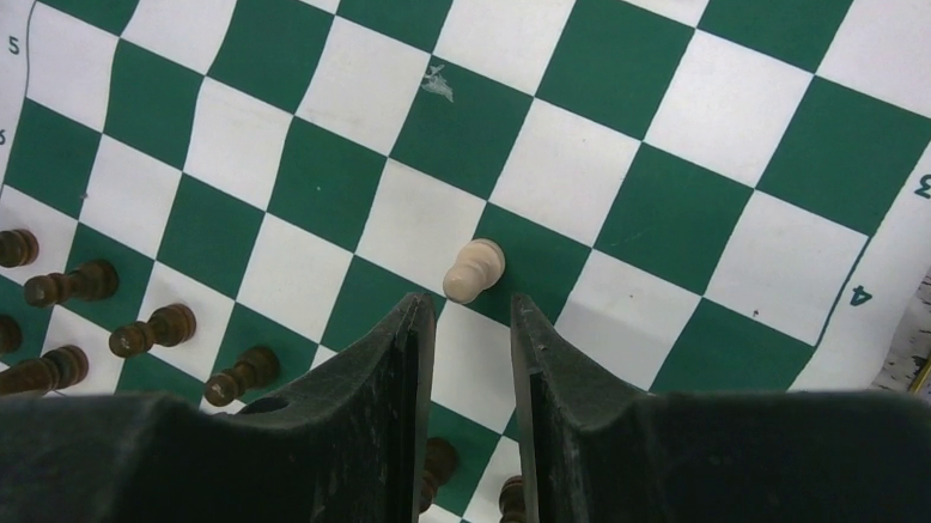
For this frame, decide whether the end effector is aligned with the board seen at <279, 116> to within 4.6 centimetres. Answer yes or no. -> no
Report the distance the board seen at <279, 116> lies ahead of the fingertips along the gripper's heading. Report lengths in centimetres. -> 6.9 centimetres forward.
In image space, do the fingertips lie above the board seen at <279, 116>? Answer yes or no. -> No.
